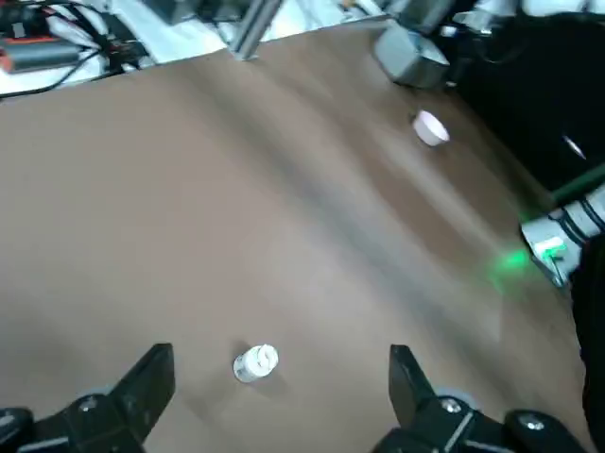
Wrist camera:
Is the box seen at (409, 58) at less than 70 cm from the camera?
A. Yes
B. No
B
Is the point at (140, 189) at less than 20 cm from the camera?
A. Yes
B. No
B
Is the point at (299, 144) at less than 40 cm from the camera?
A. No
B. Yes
A
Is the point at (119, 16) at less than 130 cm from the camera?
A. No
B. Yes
B
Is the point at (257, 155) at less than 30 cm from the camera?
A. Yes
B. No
B
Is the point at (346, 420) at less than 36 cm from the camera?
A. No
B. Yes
A
